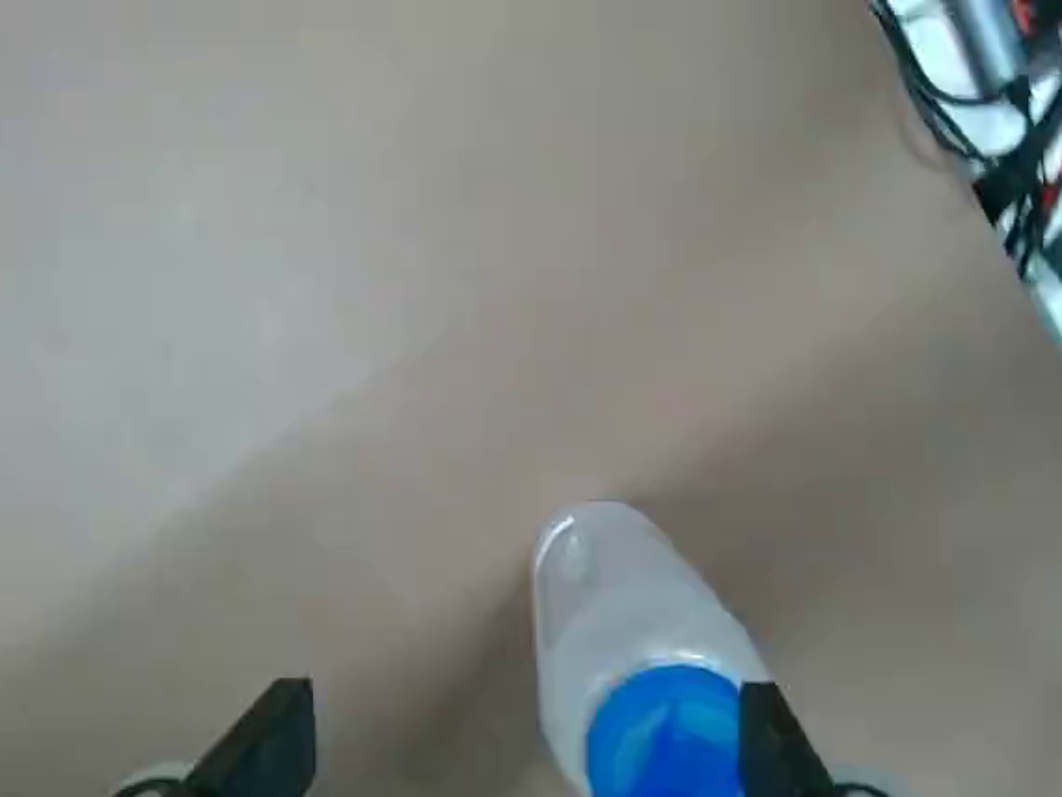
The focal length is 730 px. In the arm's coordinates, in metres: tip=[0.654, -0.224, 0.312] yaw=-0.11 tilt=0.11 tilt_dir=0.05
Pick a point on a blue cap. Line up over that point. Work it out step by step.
Blue cap: pixel (664, 736)
Spot straight below the gripper: (513, 483)
Gap right in the image ≈ 0.043 m
Gap up in the image ≈ -0.045 m
Image right, in the arm's axes = (cos(yaw), sin(yaw)) = (cos(-0.11), sin(-0.11)) = (0.994, -0.110)
Image up, in the arm's axes = (-sin(yaw), cos(yaw)) = (0.110, 0.994)
Move = gap right * image right + gap up * image up = 0.043 * (0.994, -0.110) + (-0.045) * (0.110, 0.994) = (0.038, -0.049) m
Goal = tip + move = (0.654, -0.224) + (0.038, -0.049) = (0.692, -0.273) m
Distance to move = sqrt(0.038^2 + (-0.049)^2) = 0.062 m
Lined up before moving (within 0.02 m)? 0.062 >= 0.02, so no
